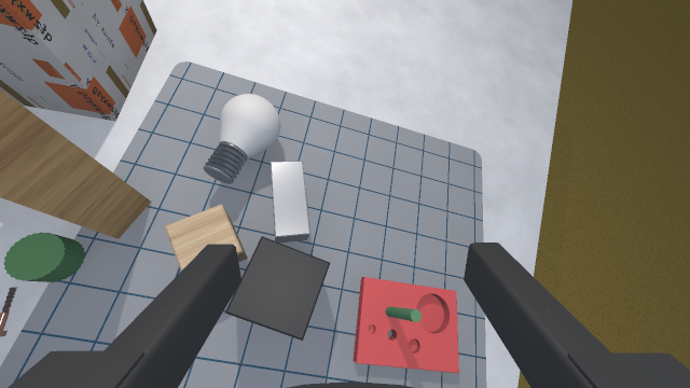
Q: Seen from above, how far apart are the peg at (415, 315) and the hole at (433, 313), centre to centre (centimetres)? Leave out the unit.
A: 4.0
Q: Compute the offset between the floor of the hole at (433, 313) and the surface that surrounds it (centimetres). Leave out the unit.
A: 0.9
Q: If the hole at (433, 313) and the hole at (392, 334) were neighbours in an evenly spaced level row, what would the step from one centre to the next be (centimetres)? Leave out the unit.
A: 4.3
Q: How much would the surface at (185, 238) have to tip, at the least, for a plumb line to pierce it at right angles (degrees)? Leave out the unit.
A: 0
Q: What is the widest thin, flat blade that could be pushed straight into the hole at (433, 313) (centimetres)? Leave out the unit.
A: 3.2
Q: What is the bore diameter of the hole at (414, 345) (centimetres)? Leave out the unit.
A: 1.1
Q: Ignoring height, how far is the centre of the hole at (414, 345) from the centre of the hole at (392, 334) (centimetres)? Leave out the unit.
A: 2.1
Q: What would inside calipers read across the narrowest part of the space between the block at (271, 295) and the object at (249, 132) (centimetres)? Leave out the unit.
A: 5.7
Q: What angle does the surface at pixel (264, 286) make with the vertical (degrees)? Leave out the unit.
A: 90
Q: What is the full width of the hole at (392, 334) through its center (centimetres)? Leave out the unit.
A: 0.8
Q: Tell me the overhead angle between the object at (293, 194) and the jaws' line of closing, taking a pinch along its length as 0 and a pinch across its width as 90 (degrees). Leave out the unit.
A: 82
